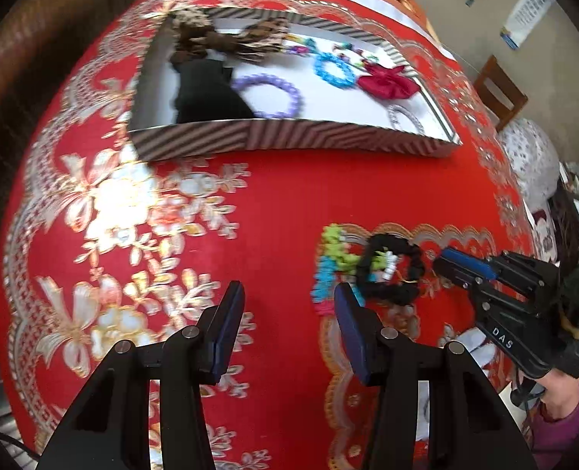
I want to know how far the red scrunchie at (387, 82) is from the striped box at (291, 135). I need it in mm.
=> Approx. 179 millimeters.
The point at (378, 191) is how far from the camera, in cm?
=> Approx. 19.2 centimeters.
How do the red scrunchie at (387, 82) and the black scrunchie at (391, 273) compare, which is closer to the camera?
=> The black scrunchie.
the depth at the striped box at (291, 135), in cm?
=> Approx. 15.6 centimeters.
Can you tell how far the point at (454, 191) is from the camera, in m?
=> Approx. 0.232 meters.
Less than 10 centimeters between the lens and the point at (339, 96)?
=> Nope.
